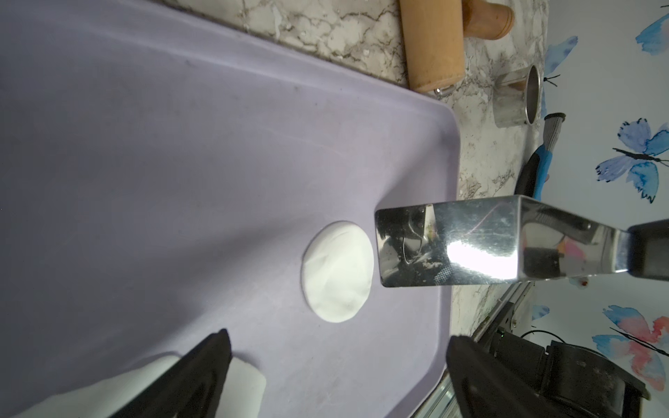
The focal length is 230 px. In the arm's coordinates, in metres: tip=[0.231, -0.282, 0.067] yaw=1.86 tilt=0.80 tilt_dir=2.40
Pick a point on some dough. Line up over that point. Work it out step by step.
Dough: at (338, 263)
Where the gripper would land: (277, 300)
Error right in the image ≈ 0.043 m
Error up in the image ≈ 0.012 m
Image right, in the arm's axes = (cos(yaw), sin(yaw)) = (cos(1.86), sin(1.86)) = (-0.285, 0.958)
Image up, in the arm's axes = (-sin(yaw), cos(yaw)) = (-0.958, -0.285)
Move = error right × image right + error up × image up = 0.043 × (-0.285, 0.958) + 0.012 × (-0.958, -0.285) = (-0.024, 0.038) m
Target = tip + move = (0.231, -0.282) + (-0.024, 0.038) = (0.207, -0.244) m
Distance to move = √((-0.024)² + 0.038²) = 0.045 m
Lined up before the move (within 0.02 m)? 0.045 ≥ 0.02, so no
